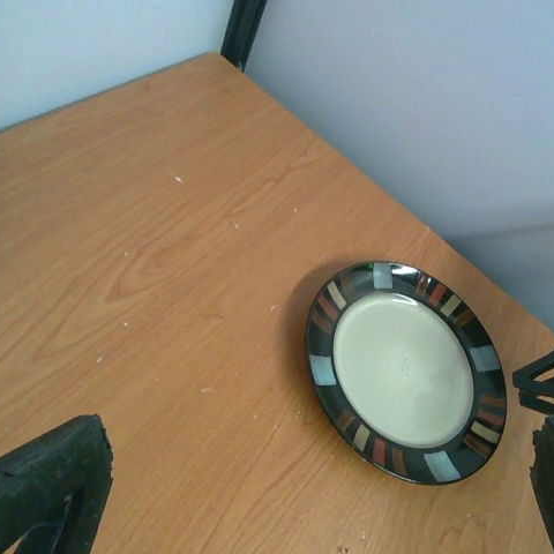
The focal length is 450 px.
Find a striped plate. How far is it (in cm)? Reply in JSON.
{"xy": [448, 462], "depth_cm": 39.8}
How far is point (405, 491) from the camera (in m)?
0.392
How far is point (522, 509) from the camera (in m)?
0.429
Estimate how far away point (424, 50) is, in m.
0.523
